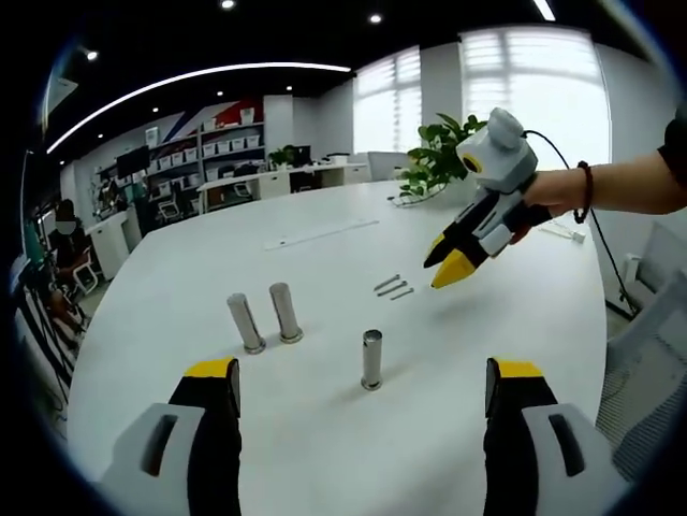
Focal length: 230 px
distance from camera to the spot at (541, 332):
0.21 m
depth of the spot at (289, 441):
0.13 m
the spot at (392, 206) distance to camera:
0.74 m
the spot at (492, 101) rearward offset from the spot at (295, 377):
1.57 m
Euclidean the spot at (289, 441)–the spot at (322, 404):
0.04 m
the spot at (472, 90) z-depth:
1.88 m
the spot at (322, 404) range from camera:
0.16 m
